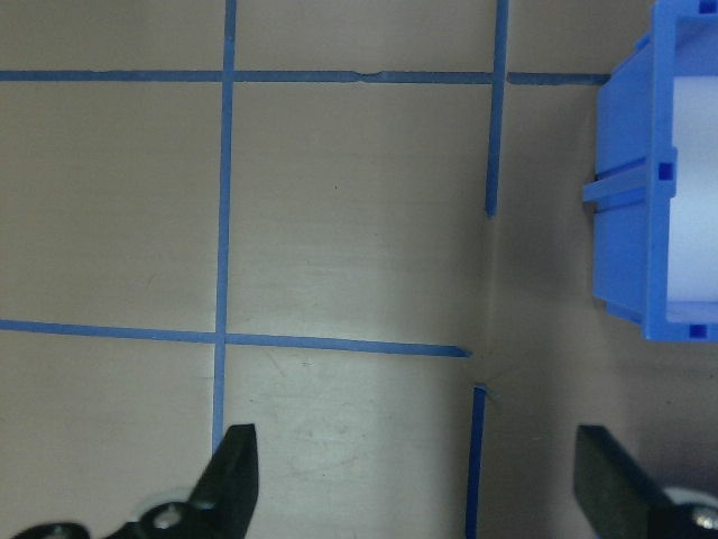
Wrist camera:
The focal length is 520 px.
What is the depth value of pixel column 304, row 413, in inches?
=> Roughly 17.4 in from the viewpoint.
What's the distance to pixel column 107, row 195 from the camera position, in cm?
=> It's about 44.3 cm away.
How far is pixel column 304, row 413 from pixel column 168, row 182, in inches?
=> Roughly 8.9 in in a straight line.
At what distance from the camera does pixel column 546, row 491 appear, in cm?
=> It's about 43.1 cm away.
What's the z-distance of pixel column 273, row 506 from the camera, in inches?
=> 17.8 in or so.
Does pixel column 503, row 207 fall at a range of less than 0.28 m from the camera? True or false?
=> false
